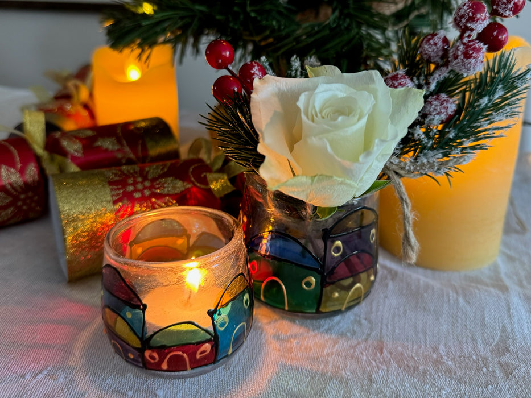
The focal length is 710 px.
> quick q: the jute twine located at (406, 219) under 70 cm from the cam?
yes
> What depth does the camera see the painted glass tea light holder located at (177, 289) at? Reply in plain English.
From the viewpoint of this photo, the painted glass tea light holder located at (177, 289) is 31 cm away.
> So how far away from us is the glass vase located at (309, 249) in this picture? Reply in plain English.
The depth of the glass vase located at (309, 249) is 34 cm.
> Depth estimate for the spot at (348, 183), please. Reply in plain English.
The depth of the spot at (348, 183) is 27 cm.
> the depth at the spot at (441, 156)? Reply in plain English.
From the viewpoint of this photo, the spot at (441, 156) is 32 cm away.
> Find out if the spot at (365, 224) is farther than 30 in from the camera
no
